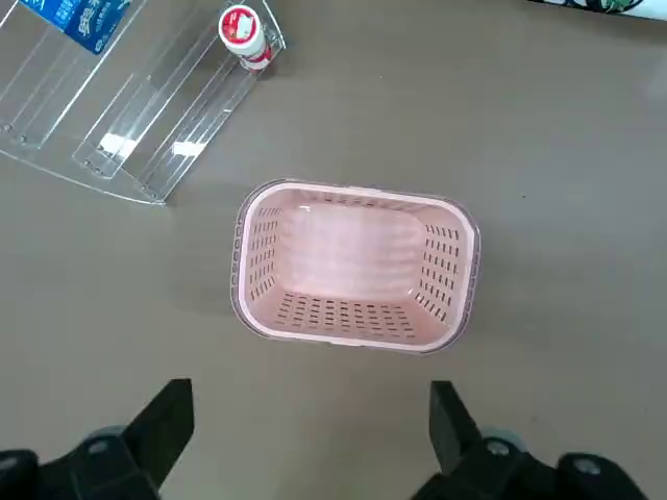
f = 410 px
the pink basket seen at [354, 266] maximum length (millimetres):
297
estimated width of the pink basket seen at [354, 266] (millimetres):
199
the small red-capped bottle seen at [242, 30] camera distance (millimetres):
510
